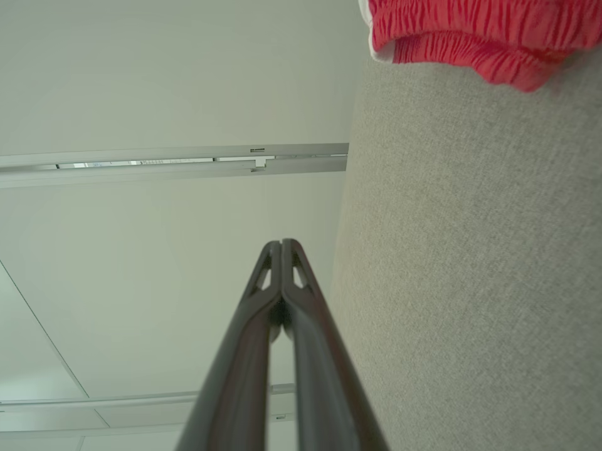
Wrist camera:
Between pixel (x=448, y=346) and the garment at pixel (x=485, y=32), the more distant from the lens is pixel (x=448, y=346).
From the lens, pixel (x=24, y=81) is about 0.584 meters away.
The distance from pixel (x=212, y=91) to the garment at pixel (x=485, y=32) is 0.634 meters.
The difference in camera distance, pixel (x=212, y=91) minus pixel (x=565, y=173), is 0.521 meters.
